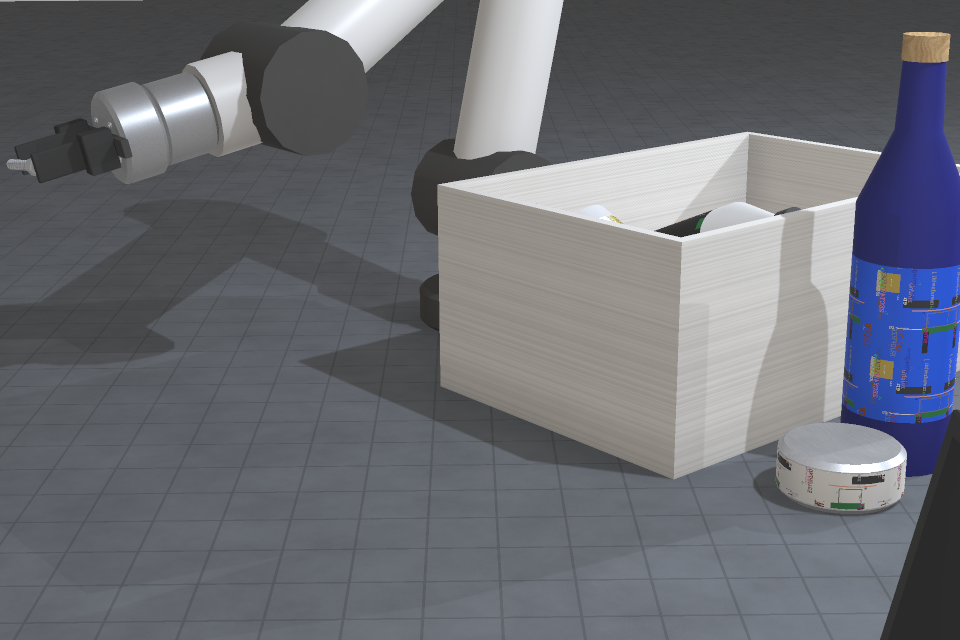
Let me know the depth of the can near column 841, row 468.
Approx. 36.8 in
which is deeper pixel column 222, row 224 or pixel column 671, row 410
Pixel column 222, row 224
Measure the can near column 841, row 468 to the bottle near column 908, row 270, straight line.
Approx. 5.6 in
How far off is the bottle near column 908, row 270 from whoever took this picture?
Approx. 37.9 in
From where this photo was taken, how far away is pixel column 901, row 558?
Approx. 34.8 in
